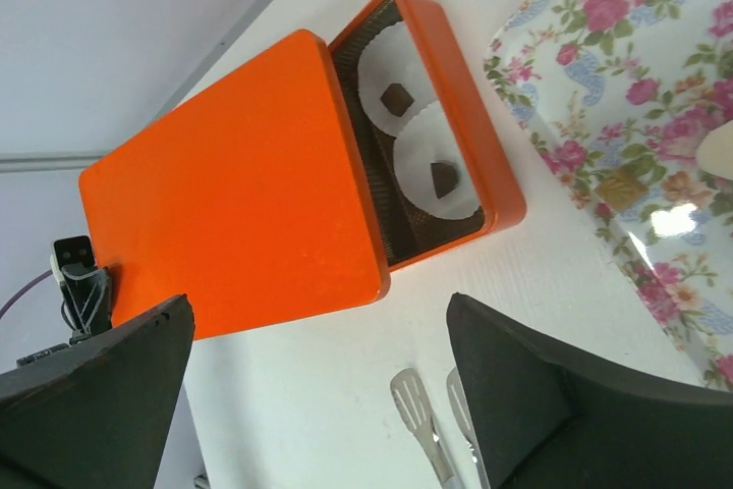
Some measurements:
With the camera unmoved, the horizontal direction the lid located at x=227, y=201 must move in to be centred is right.
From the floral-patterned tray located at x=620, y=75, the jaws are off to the left as seen in the photo.
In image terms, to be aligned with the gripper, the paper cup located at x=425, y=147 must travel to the left.
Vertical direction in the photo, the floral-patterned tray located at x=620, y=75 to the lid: down.
